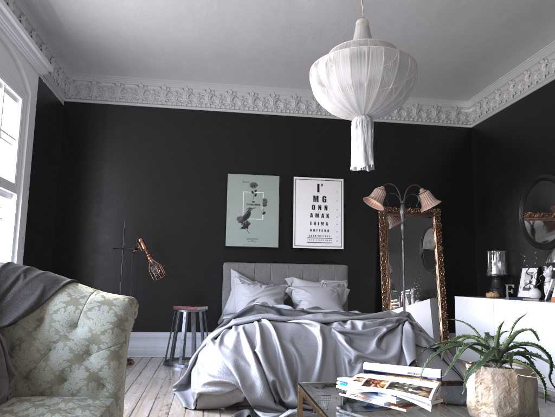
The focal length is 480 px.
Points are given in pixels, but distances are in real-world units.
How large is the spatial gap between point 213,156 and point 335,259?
7.70 feet

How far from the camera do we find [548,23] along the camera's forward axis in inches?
208

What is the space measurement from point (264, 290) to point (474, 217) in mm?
3600

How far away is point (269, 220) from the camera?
6.96 metres

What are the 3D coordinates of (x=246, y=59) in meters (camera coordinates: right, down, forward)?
(-0.41, -2.07, 6.29)

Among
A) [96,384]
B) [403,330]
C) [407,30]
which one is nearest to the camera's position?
[96,384]

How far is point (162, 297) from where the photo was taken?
6.67m

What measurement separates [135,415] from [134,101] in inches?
182

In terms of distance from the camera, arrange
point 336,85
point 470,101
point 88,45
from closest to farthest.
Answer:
point 336,85 → point 88,45 → point 470,101

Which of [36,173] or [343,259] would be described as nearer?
[36,173]

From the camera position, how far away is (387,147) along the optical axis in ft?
24.3

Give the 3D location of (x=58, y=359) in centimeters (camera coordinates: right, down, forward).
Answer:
(-117, 76, 257)

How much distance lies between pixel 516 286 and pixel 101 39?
617cm

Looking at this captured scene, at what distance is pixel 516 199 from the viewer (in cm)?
647

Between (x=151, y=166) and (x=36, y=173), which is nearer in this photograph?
(x=36, y=173)

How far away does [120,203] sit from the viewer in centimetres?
675

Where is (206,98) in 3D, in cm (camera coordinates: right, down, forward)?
(-104, -175, 705)

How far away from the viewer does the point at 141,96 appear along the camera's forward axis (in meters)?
6.92

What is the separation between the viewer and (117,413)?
8.51ft

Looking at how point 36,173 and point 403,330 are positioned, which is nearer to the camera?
point 403,330

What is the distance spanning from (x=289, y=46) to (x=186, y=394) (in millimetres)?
4130

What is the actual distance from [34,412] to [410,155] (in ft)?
21.1

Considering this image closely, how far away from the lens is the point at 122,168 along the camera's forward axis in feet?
22.4
